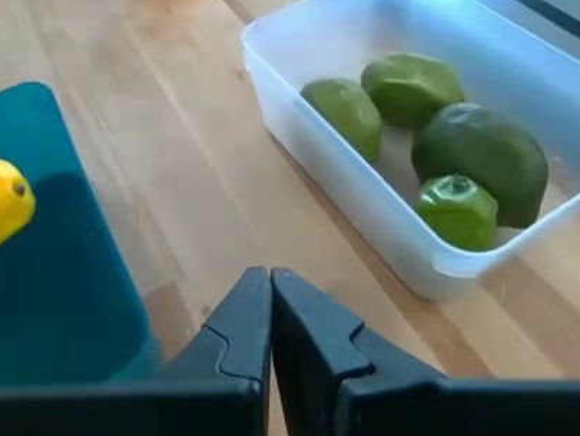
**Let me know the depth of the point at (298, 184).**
Approx. 11.4 in

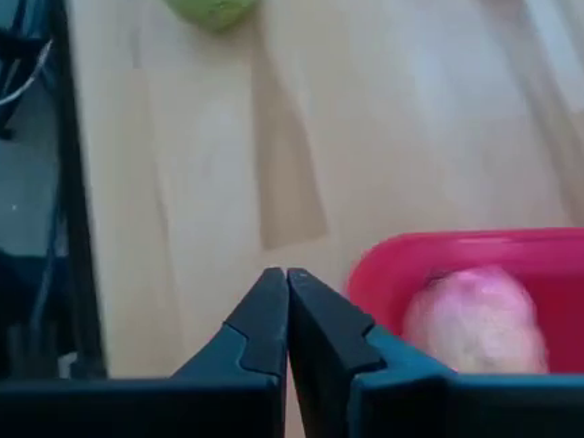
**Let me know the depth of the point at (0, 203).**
Approx. 57.7 in

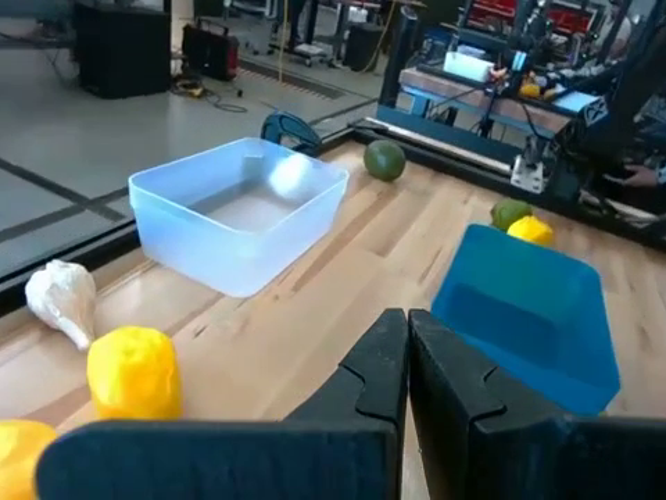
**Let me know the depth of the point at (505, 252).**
Approx. 16.7 in

